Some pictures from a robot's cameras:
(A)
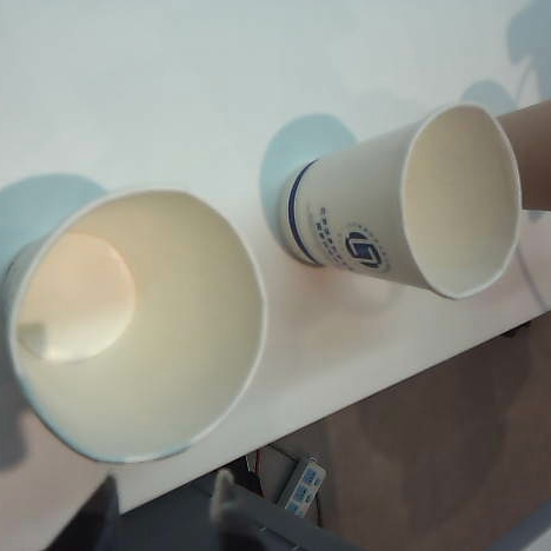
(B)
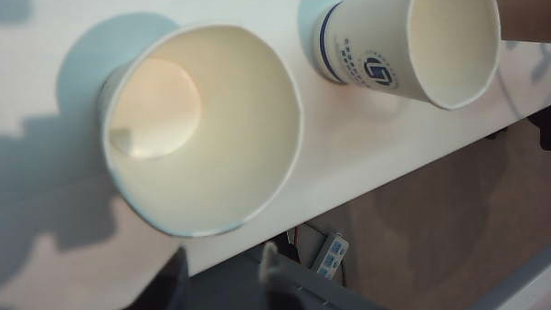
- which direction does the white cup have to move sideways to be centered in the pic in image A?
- left
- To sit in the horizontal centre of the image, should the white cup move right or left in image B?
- left
